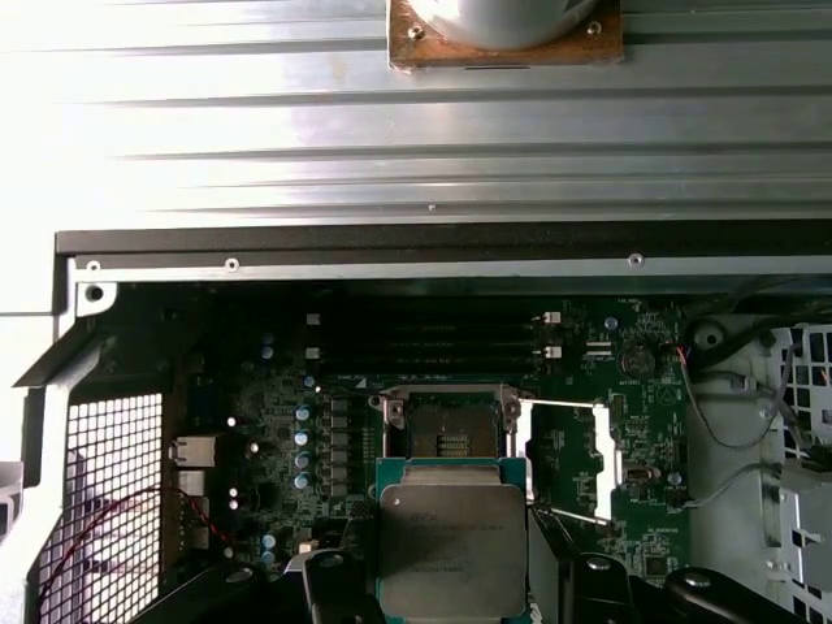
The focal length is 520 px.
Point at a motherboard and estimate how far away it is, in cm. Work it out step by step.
Pixel: (328, 384)
Opposite edges: (186, 432), (685, 440)
Apparent span = sqrt((685 - 186)^2 + (440 - 432)^2) = 499 px
True span: about 30.2 cm
Depth = focal length * true span / apparent span = 520 * 30.2 / 499 = 31.5 cm
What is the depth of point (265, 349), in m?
0.322
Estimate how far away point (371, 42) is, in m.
0.358
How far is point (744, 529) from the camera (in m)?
0.321
